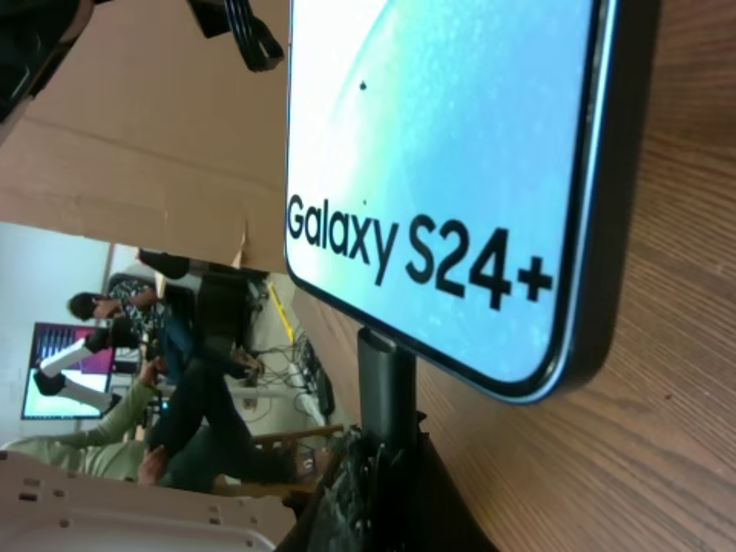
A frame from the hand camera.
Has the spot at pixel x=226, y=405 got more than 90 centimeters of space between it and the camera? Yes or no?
Yes
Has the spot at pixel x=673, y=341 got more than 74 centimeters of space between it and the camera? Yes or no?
No
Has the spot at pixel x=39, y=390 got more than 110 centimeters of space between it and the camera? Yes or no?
Yes
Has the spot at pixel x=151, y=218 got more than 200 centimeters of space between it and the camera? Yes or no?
No
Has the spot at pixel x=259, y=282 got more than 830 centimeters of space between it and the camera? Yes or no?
No
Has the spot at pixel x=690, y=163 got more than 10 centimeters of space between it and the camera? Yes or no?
Yes
